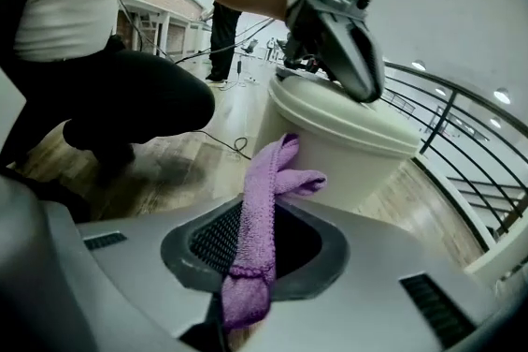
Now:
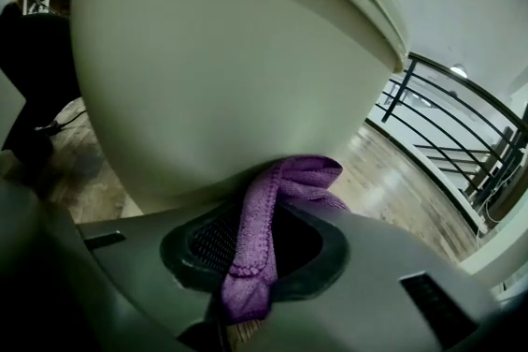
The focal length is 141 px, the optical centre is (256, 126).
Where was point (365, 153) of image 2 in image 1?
[398, 185]
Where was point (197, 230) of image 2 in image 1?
on the gripper
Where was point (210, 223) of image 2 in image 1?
on the gripper
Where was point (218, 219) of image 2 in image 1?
on the gripper
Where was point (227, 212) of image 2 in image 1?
on the gripper
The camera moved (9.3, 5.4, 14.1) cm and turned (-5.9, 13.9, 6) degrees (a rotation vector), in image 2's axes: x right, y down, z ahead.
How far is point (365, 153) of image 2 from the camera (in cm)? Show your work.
Match in image 1: (398, 185)
Lens distortion: too large to triangulate
Depth ≈ 76.5 cm
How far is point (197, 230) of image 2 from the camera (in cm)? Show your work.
Match in image 1: it moves with the camera, so can't triangulate
Depth ≈ 5.7 cm
